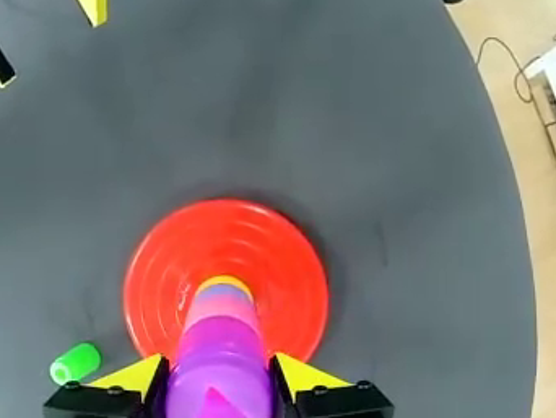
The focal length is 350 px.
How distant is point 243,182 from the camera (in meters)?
0.289

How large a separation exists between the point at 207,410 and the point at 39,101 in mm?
357

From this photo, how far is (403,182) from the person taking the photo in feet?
0.967

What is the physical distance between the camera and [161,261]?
257 mm

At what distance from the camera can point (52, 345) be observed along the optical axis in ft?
0.866

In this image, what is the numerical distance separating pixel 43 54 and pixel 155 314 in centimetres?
31.5

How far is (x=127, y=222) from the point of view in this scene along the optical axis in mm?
281

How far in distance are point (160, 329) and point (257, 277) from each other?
0.089 m

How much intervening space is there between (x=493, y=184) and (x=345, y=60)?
0.622 ft

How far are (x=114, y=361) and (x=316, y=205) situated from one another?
0.230m

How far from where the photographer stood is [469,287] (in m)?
0.287

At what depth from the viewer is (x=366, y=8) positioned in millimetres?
312

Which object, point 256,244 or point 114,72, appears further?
point 114,72

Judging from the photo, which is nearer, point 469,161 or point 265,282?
point 265,282

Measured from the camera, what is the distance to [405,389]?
10.82 inches

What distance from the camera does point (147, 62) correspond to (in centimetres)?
29.7

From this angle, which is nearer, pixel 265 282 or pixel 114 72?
pixel 265 282

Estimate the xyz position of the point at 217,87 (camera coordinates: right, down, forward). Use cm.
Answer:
(-5.3, -11.2, 29.7)

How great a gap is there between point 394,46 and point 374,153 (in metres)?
0.122

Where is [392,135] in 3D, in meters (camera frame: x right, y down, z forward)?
(0.106, -0.067, 0.299)

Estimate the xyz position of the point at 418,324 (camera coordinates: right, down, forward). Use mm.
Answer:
(131, 101, 282)
